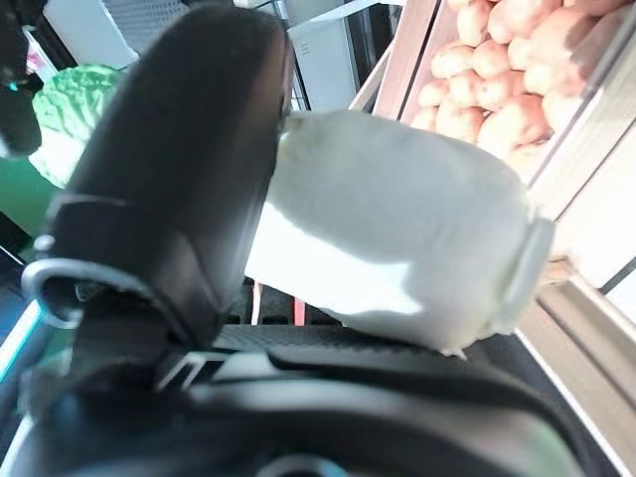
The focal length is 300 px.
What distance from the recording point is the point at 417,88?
22.99 inches

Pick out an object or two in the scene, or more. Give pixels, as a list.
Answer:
- white stalk (397, 229)

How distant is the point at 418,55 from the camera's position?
56.0 centimetres
